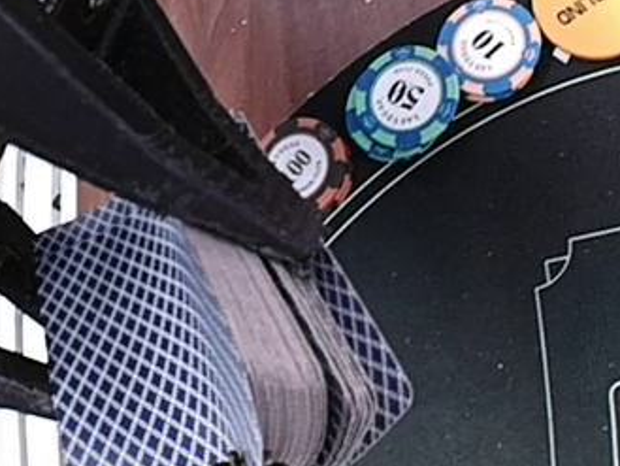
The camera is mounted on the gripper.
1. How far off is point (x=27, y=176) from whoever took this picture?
around 13 inches
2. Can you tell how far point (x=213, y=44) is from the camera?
around 11 inches
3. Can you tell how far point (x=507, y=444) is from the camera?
around 8 inches
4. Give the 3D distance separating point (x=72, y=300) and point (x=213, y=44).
around 7 inches
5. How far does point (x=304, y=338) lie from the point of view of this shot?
around 4 inches
